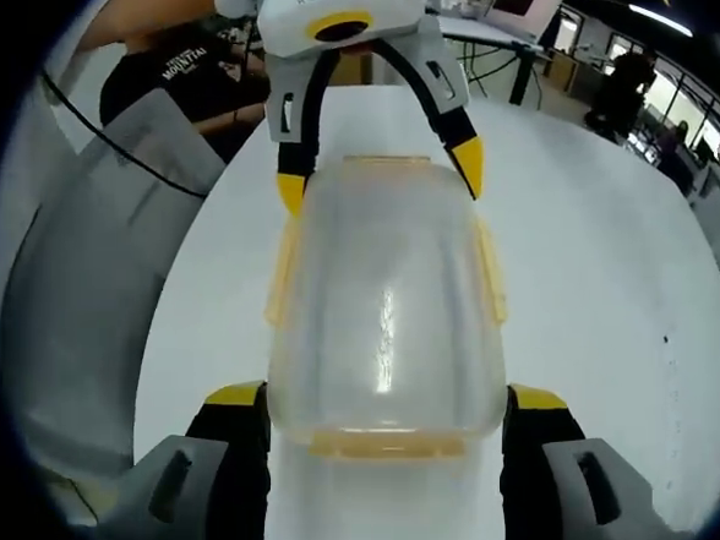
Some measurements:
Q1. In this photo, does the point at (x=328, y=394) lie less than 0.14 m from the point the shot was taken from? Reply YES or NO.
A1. YES

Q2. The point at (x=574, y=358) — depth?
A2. about 0.155 m

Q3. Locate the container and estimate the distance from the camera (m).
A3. (x=382, y=318), 0.110 m

